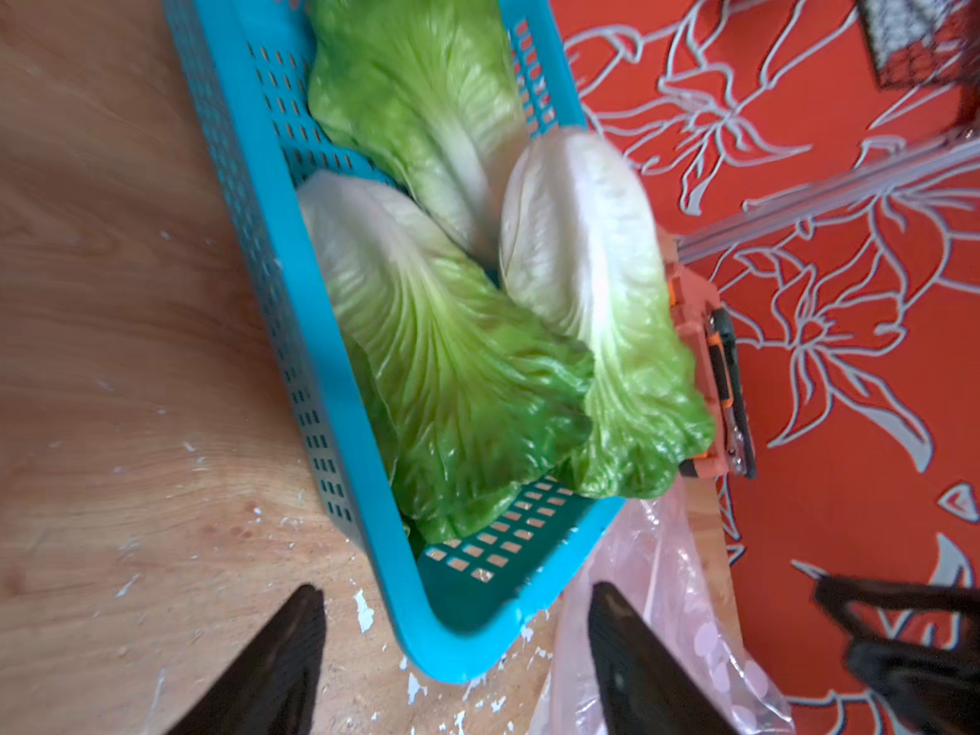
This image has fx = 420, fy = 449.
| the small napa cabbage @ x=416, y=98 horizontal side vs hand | left |
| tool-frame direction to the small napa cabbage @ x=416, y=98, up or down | up |
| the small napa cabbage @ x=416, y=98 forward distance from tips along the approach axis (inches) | 9 |
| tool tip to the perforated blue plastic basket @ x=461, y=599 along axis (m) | 0.04 |
